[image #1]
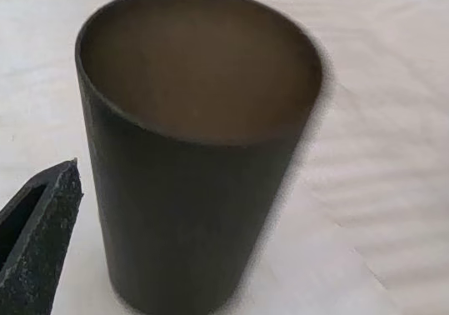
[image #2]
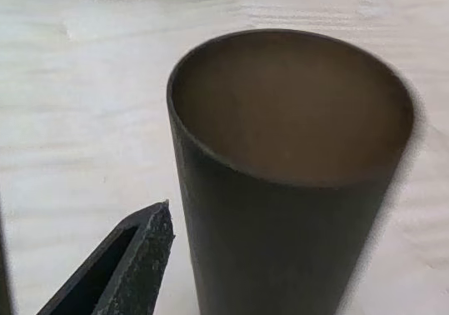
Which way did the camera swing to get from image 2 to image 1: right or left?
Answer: Right
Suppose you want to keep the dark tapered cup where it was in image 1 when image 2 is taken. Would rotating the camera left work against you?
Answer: Yes
